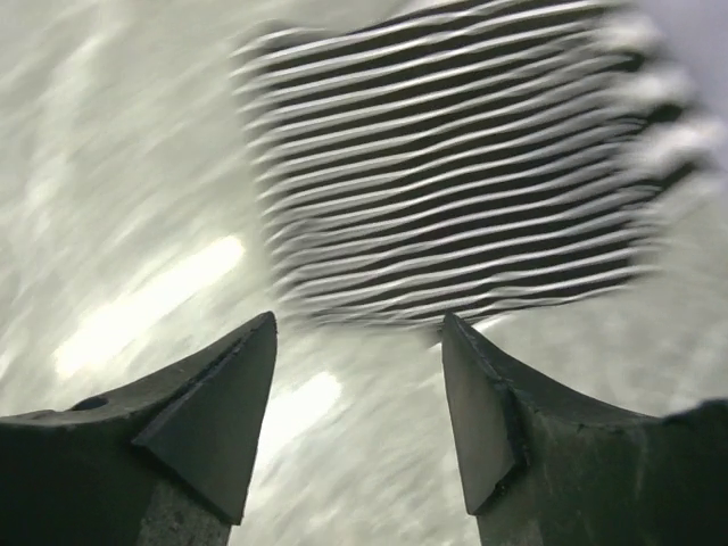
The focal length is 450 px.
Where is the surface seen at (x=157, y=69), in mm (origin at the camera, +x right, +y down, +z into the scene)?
(-137, -128, 281)

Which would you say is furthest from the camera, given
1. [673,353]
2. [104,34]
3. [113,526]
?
[673,353]

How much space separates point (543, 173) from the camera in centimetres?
29.9

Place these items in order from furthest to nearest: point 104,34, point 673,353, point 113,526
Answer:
point 673,353 > point 104,34 > point 113,526

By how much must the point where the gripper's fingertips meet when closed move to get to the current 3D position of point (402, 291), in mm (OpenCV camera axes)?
(25, -4, 156)

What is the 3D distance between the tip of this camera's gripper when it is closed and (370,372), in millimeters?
171

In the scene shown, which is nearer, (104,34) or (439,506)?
(104,34)

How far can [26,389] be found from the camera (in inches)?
11.98

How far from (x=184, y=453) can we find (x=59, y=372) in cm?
29.0

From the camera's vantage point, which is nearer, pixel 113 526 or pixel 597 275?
pixel 113 526

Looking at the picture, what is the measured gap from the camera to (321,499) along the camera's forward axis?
323mm

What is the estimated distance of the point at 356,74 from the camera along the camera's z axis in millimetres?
286

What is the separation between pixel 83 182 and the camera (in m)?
0.288

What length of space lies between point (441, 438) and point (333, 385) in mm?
87

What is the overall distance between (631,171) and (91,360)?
39.0 cm

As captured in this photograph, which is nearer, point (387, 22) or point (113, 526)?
point (113, 526)

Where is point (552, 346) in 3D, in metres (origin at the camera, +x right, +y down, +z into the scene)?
(0.127, 0.053, 0.315)

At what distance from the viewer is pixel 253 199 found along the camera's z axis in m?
0.294

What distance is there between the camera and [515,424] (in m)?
0.072

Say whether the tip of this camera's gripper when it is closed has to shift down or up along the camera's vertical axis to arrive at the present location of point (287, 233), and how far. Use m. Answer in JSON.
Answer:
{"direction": "up", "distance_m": 0.043}

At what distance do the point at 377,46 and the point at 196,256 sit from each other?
0.181 m

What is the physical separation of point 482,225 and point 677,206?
137 millimetres

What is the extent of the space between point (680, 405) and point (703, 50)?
0.244 meters

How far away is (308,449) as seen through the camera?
318mm

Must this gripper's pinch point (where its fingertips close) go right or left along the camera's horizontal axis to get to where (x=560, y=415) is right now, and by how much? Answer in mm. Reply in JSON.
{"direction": "right", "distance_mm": 34}

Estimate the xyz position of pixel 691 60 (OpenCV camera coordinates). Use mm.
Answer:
(208, -137, 289)

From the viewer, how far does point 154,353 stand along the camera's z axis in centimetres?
30.4
